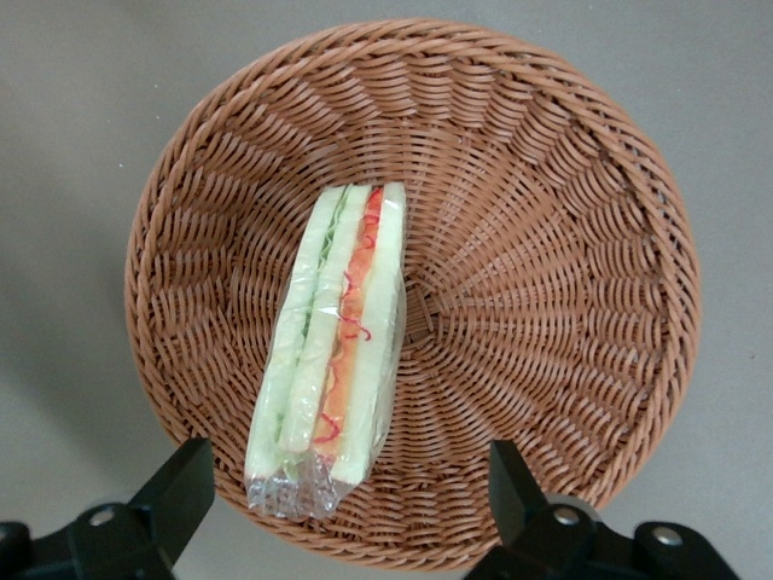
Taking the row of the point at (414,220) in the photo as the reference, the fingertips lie below it.
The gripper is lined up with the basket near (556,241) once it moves 10.5 cm right and 6.6 cm up.
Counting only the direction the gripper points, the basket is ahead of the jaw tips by 10.9 cm.
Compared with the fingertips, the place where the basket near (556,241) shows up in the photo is higher.
